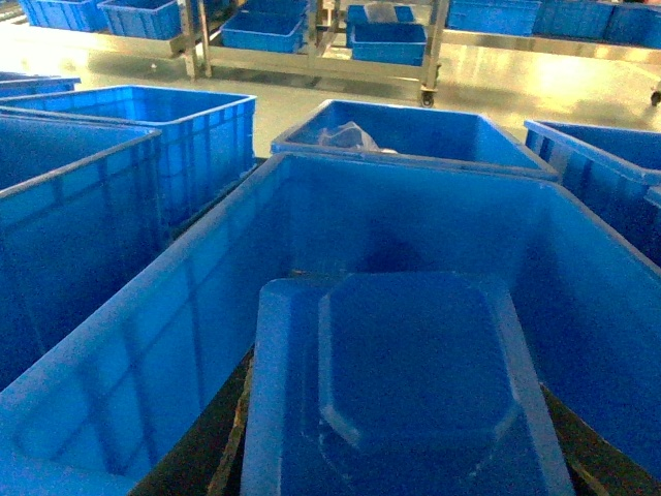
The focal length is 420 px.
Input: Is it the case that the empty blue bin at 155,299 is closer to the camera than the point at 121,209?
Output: Yes
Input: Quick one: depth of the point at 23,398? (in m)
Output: 0.144
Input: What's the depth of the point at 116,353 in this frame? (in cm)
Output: 18.8
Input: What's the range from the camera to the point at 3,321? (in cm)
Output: 32.1
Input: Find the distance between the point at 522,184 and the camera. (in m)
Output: 0.468
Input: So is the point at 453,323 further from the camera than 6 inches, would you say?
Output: No
